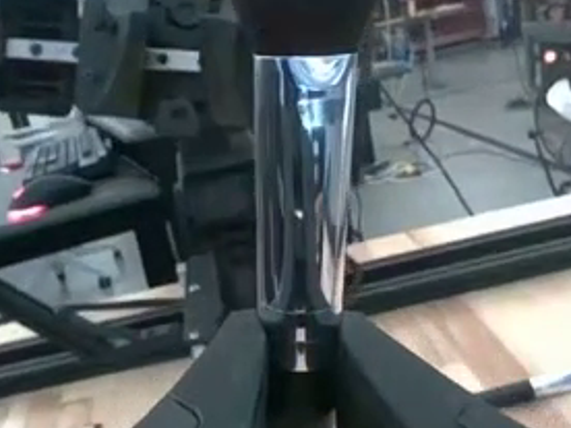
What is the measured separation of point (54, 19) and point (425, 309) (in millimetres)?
383

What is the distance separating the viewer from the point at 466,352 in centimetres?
49.6

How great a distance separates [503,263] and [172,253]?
508 millimetres

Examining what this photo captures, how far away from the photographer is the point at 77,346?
0.557m

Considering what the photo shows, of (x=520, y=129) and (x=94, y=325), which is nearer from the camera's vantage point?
(x=94, y=325)

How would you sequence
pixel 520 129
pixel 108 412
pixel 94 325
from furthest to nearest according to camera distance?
pixel 520 129, pixel 94 325, pixel 108 412

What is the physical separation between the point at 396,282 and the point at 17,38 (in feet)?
1.258

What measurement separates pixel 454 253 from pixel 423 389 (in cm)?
56.9

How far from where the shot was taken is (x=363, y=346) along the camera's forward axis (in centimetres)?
9.2

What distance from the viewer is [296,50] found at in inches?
3.44

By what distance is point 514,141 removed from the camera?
3583 millimetres

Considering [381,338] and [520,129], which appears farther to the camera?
[520,129]

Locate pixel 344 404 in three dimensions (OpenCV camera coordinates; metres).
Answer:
(0.008, 0.026, 0.093)

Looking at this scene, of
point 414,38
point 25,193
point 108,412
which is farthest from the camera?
point 414,38

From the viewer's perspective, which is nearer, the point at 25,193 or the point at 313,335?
the point at 313,335

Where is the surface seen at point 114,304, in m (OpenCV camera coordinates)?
(-0.177, 0.094, 0.681)

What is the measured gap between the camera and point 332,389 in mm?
98

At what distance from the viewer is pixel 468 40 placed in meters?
4.453

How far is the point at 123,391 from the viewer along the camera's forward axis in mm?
531

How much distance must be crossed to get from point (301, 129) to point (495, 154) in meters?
3.732

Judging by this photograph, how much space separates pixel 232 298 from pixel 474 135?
341.5 cm

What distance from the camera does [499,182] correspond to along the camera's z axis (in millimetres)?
3211

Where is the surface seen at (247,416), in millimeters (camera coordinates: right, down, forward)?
(-4, 21, 70)
